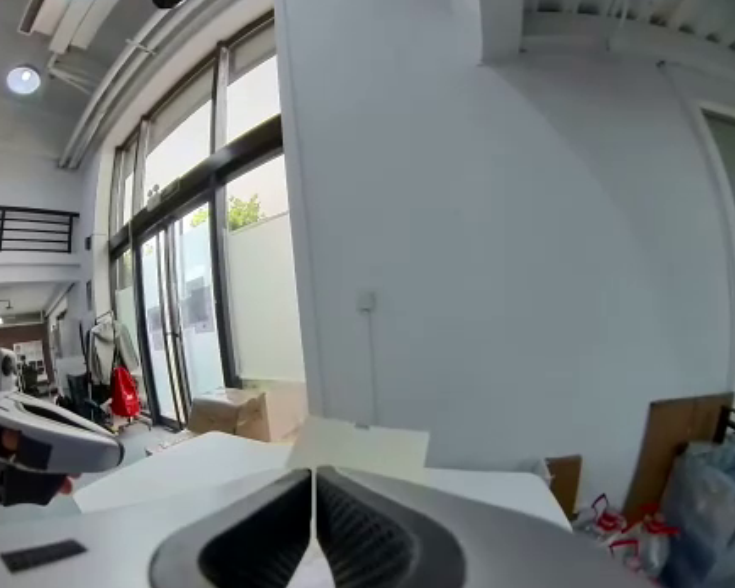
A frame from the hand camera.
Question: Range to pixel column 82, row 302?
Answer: 256 cm

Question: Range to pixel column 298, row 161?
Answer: 139 cm

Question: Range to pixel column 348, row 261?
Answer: 127 cm

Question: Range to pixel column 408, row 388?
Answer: 114 cm

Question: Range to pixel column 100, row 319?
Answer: 210 cm

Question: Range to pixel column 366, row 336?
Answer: 122 cm

